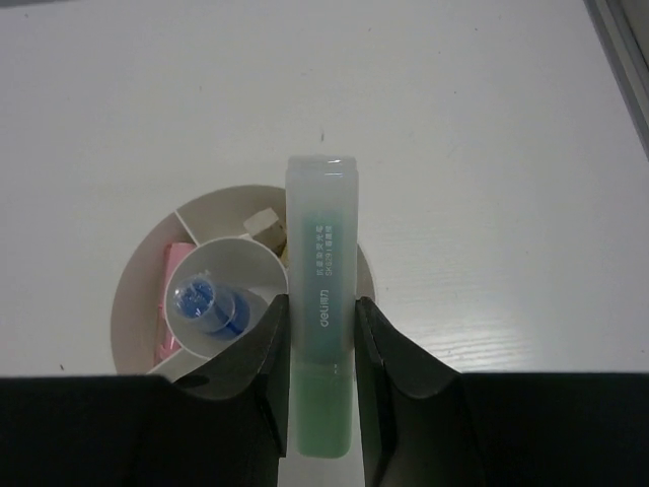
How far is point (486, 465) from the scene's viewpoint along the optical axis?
3.5 cm

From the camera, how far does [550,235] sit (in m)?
0.315

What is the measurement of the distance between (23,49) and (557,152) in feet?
1.779

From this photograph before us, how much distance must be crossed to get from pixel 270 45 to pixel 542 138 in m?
0.274

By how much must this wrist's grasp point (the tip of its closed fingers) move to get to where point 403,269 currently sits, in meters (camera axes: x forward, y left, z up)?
(0.165, -0.058, 0.005)

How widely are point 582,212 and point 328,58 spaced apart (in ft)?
0.882

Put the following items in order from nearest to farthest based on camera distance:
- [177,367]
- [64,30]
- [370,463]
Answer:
[370,463]
[177,367]
[64,30]

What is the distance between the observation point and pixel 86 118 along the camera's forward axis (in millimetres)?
383

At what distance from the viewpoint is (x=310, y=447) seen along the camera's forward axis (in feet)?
0.479

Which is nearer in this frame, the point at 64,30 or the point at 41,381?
the point at 41,381

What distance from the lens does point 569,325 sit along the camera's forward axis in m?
0.292

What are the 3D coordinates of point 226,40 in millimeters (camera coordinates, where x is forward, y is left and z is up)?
(406, 108, 213)

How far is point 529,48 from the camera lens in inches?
14.90

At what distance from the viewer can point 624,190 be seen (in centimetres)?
32.4

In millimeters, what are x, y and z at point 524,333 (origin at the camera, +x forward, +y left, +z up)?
(291, -142, -62)

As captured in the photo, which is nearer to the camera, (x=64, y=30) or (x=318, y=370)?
(x=318, y=370)

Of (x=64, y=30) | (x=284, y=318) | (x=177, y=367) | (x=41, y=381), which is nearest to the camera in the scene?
(x=41, y=381)

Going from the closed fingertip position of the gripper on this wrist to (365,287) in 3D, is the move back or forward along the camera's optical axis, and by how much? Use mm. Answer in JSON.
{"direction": "forward", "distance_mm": 74}

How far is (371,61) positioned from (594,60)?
0.683 ft

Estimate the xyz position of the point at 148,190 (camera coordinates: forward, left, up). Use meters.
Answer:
(0.351, 0.162, 0.051)

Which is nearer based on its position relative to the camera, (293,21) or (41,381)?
(41,381)

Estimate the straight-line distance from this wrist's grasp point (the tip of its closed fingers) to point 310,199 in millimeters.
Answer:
42

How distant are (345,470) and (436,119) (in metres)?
0.294

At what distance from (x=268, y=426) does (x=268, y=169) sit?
0.970 ft

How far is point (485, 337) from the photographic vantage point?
29.2cm

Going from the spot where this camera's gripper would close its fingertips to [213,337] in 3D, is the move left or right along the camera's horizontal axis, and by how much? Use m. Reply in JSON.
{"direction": "left", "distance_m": 0.051}

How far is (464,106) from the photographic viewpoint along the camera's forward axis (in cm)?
36.1
